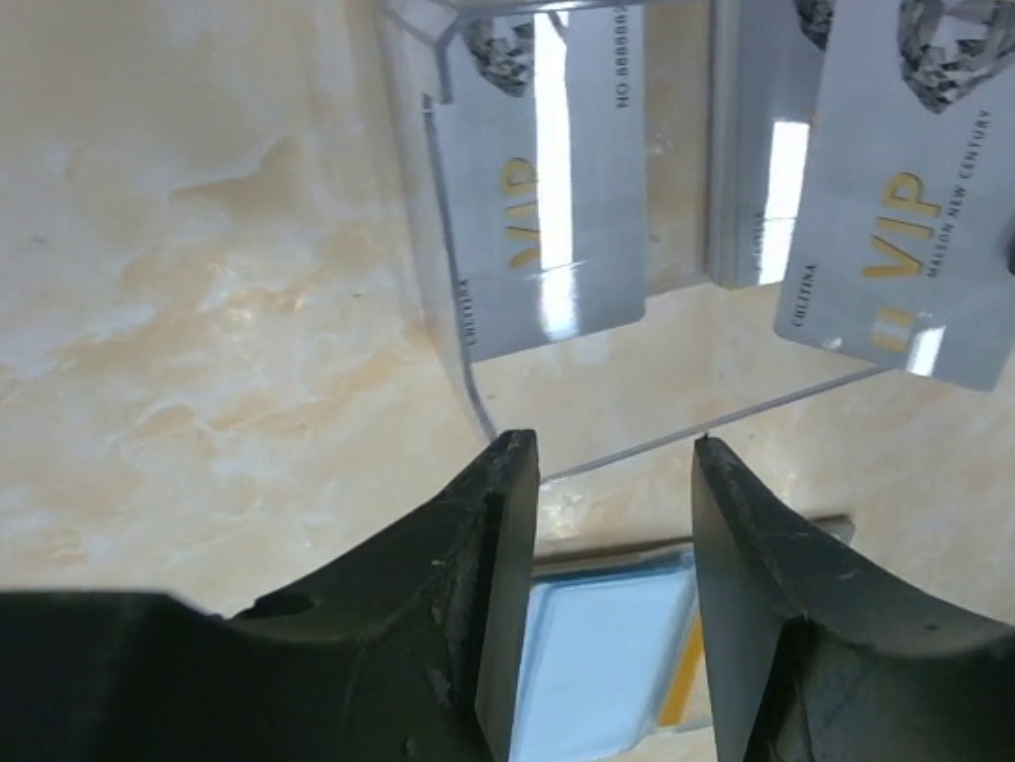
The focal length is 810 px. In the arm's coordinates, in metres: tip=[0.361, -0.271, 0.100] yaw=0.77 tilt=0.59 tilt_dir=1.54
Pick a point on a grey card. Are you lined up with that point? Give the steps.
Grey card: pixel (946, 149)
Spot straight below the gripper: (495, 322)
Gap right in the image ≈ 0.078 m
Gap up in the image ≈ 0.049 m
Image right, in the arm's axes = (cos(yaw), sin(yaw)) = (cos(0.77), sin(0.77)) = (0.718, 0.696)
Image up, in the arm's axes = (-sin(yaw), cos(yaw)) = (-0.696, 0.718)
Move = gap right * image right + gap up * image up = 0.078 * (0.718, 0.696) + 0.049 * (-0.696, 0.718) = (0.022, 0.089) m
New position = tip + move = (0.361, -0.271) + (0.022, 0.089) = (0.383, -0.182) m
Length of the move = sqrt(0.022^2 + 0.089^2) = 0.092 m
Lined up (within 0.02 m)? 0.092 >= 0.02, so no
